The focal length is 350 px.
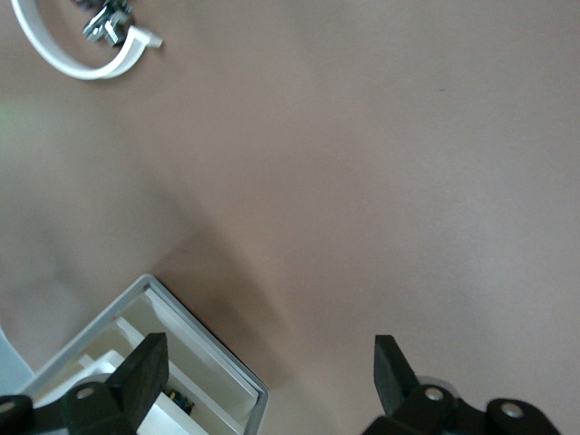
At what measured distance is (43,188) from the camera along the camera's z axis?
52.3 cm

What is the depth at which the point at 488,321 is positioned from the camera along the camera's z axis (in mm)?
427

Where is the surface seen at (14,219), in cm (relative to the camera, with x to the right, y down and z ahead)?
(-45.2, -0.3, 56.4)

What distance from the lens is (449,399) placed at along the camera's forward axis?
104mm

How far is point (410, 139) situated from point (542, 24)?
0.14 meters

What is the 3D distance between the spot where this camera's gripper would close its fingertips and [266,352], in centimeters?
40.9

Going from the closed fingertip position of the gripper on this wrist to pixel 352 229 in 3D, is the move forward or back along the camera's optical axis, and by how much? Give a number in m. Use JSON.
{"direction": "forward", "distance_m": 0.259}

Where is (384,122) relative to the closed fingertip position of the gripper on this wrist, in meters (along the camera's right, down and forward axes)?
(0.106, -0.165, 0.200)

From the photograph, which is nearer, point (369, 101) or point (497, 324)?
point (369, 101)

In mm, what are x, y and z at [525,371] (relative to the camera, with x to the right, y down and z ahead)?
(296, 191, 443)

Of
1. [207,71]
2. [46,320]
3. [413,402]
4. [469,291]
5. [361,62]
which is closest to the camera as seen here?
[413,402]

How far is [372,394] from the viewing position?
52.8 cm

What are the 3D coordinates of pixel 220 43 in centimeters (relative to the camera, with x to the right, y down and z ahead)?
(-7.7, -19.1, 37.3)

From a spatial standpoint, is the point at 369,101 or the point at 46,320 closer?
the point at 369,101

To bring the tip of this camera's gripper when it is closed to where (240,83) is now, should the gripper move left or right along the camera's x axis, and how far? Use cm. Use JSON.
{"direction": "left", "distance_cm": 4.7}

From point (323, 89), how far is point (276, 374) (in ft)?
1.43

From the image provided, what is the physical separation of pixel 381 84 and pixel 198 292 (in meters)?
0.38

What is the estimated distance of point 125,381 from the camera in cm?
11.6

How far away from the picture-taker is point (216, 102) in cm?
40.2

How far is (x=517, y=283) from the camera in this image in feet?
1.30

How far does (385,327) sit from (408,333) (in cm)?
3.0

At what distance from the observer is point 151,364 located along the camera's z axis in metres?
0.14

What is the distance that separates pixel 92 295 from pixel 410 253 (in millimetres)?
519

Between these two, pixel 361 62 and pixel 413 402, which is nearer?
pixel 413 402

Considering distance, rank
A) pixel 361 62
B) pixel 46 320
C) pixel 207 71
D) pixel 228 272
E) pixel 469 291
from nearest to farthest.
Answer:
pixel 361 62
pixel 207 71
pixel 469 291
pixel 228 272
pixel 46 320

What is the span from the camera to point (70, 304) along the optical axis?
2.029ft

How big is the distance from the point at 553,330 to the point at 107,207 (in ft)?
1.98
